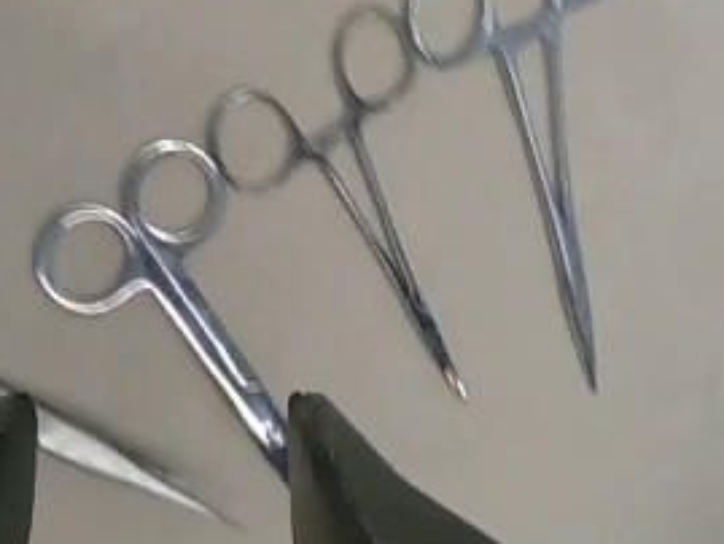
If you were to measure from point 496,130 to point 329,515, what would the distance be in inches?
8.75

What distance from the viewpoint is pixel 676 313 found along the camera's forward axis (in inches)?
14.87

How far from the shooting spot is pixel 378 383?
31.6cm

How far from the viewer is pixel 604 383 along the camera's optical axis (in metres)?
0.368

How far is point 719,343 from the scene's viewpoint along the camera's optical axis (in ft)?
1.293

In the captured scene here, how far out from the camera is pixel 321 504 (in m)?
0.108

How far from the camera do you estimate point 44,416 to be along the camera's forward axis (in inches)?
10.22

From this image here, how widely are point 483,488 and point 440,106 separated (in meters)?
0.130

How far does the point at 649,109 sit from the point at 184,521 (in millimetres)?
191

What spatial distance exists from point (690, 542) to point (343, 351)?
19.0cm

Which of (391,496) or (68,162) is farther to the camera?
(68,162)

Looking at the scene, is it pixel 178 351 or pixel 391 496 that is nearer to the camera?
pixel 391 496

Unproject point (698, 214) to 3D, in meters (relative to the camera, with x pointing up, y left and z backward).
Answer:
(0.020, -0.111, -0.368)

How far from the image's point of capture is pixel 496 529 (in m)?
0.361

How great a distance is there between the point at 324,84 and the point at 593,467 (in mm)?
178

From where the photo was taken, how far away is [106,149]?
24.9 centimetres

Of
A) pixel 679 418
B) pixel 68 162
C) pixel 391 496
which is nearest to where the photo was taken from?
pixel 391 496

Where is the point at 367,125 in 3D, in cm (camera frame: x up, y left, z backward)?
(4.0, -0.1, -28.8)

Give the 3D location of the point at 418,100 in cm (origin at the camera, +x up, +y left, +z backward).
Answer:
(4.8, -1.5, -29.4)

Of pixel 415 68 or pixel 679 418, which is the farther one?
pixel 679 418

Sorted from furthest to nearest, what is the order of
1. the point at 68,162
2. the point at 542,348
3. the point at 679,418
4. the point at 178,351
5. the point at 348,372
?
the point at 679,418 → the point at 542,348 → the point at 348,372 → the point at 178,351 → the point at 68,162

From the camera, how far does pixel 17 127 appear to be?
0.236 metres
